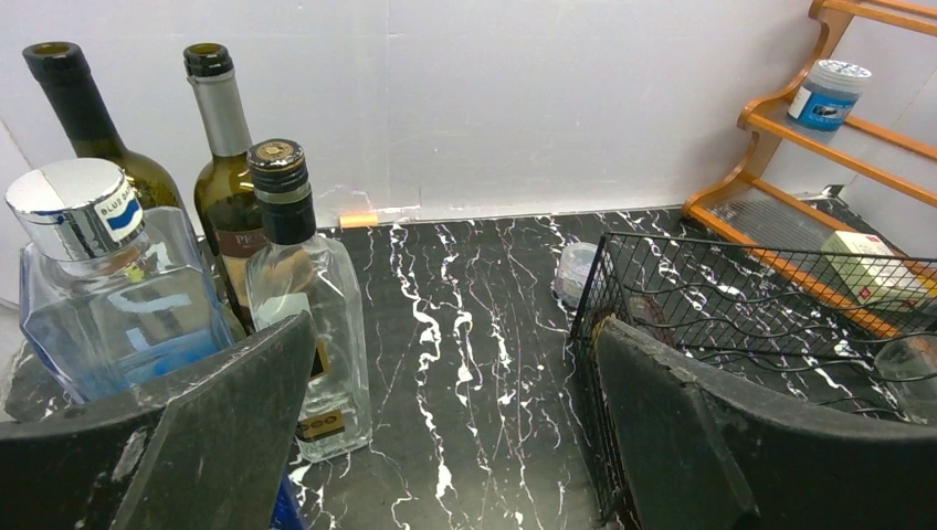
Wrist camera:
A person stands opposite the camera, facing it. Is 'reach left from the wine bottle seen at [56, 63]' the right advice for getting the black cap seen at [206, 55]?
yes
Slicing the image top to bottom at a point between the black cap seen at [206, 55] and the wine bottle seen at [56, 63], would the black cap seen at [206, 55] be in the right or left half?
right
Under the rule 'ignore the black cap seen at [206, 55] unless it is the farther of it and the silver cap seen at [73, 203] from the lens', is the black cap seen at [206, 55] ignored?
no
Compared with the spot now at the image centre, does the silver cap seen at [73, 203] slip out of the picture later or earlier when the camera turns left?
later
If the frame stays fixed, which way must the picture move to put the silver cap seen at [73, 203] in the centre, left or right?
right
